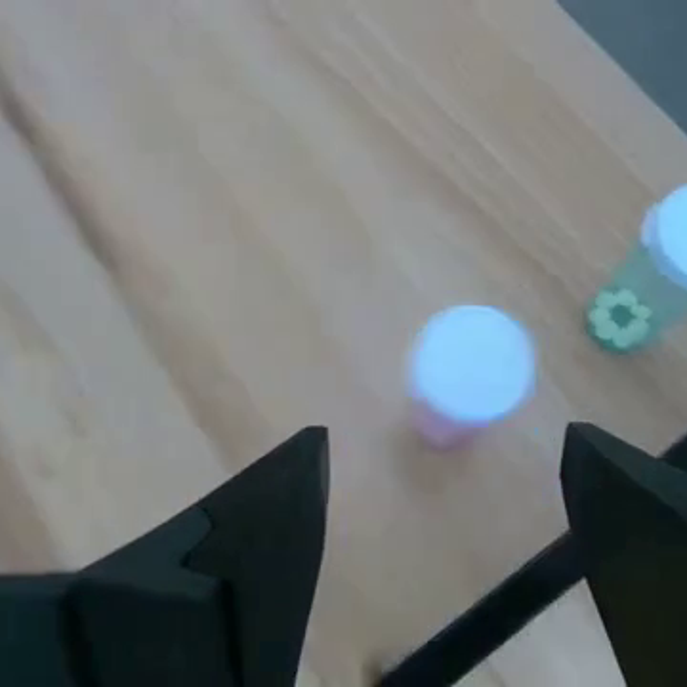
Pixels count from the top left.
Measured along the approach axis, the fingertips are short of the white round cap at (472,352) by 0.03 m.
